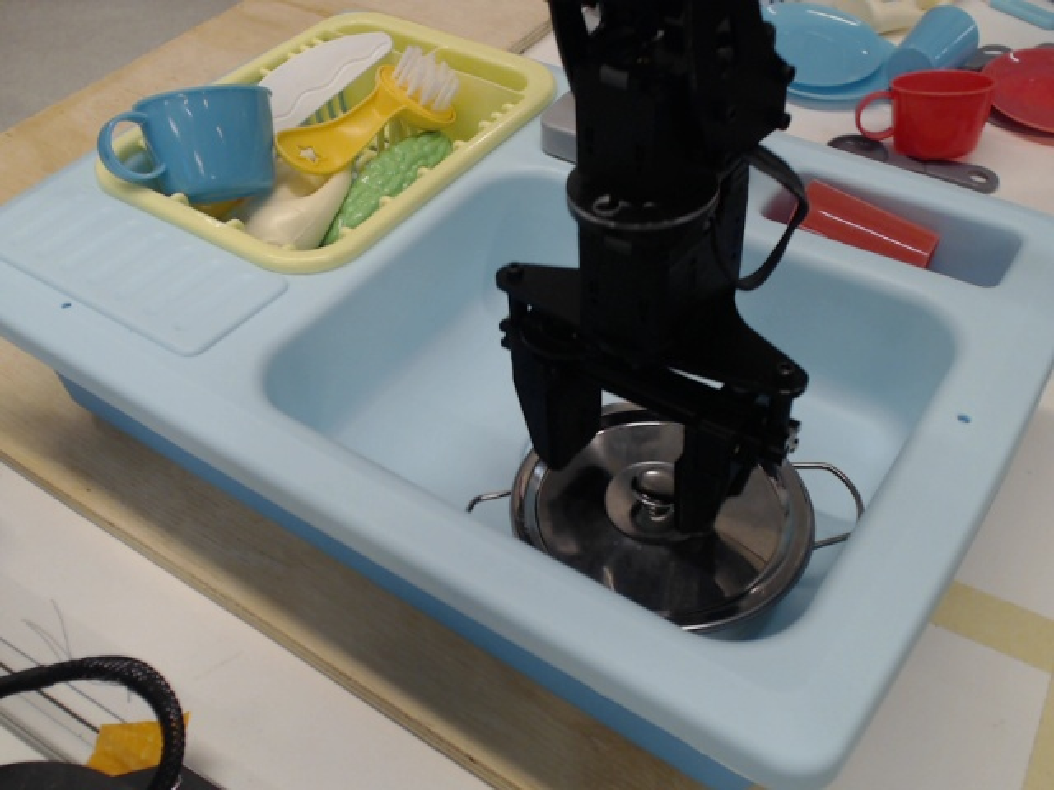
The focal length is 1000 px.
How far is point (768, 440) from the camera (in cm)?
27.8
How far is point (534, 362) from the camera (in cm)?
30.9
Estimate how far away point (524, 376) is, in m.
0.316
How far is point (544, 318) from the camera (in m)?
0.312
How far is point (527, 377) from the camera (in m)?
0.315
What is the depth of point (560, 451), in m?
0.337
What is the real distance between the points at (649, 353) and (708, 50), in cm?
8.8
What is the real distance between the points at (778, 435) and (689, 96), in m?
0.097
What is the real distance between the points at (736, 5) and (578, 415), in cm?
15.3
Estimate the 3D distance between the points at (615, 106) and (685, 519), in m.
0.131
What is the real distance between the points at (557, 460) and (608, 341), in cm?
6.6
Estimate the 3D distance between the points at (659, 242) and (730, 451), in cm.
6.4
